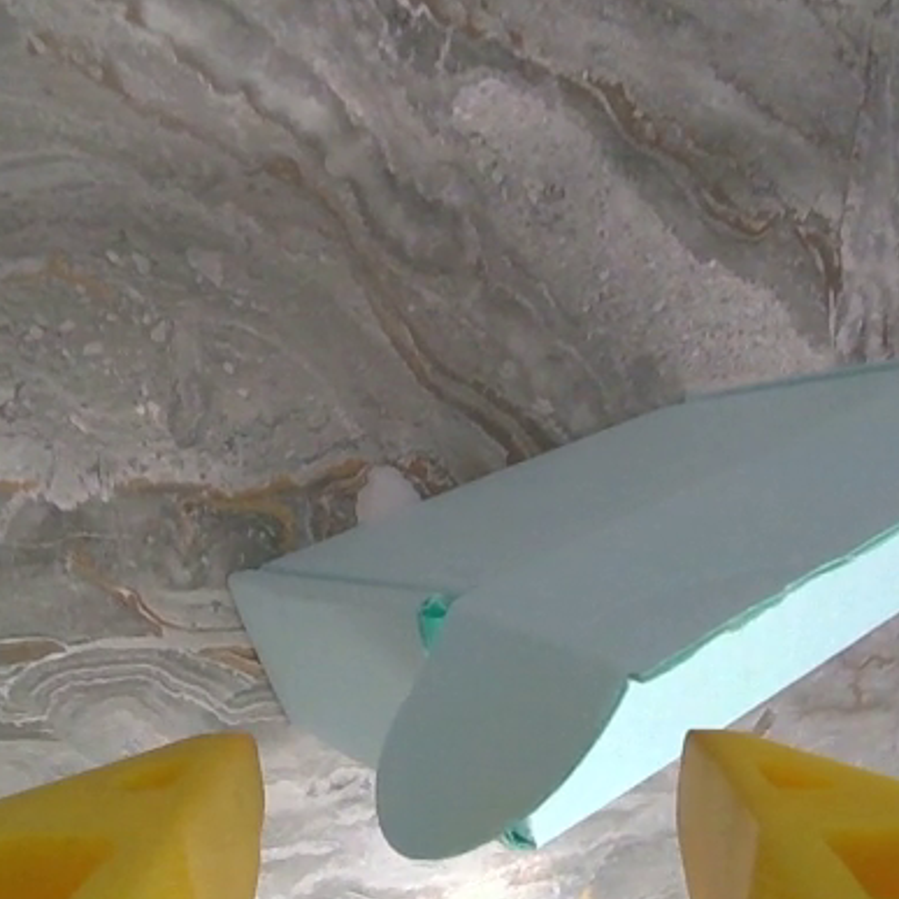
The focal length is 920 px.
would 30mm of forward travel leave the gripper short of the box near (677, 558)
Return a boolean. True
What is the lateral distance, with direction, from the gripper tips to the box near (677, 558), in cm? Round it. 3 right
